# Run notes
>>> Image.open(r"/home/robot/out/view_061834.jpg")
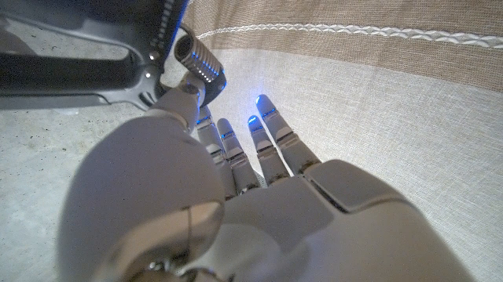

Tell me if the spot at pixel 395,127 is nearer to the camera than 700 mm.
Yep

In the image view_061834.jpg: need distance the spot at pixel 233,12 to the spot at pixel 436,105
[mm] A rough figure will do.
507

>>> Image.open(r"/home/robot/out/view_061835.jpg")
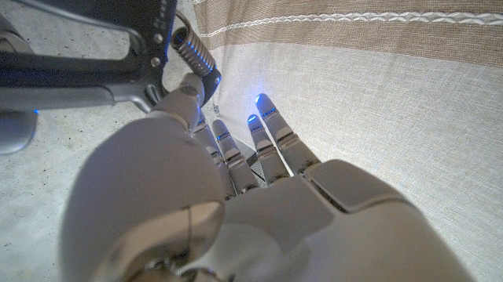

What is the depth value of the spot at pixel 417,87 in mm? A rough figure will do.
314

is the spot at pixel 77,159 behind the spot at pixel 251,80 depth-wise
Yep

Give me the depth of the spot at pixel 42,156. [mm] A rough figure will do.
715

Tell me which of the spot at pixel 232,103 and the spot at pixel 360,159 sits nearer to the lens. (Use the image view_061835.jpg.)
spot at pixel 360,159

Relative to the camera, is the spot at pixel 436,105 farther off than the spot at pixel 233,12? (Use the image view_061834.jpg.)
Nope

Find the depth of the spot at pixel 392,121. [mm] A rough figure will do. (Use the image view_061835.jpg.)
368

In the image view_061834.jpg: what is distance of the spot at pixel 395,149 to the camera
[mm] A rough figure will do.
354

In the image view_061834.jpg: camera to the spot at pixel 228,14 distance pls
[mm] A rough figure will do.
528

